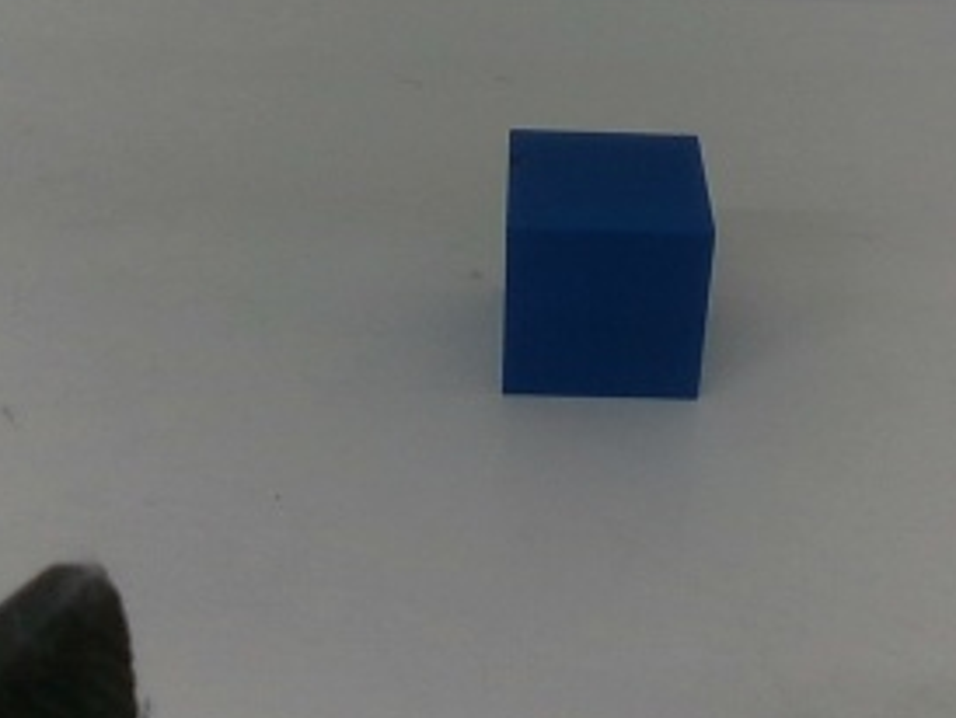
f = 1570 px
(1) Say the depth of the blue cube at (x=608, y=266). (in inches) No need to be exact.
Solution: 15 in
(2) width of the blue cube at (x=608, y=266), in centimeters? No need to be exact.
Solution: 5 cm
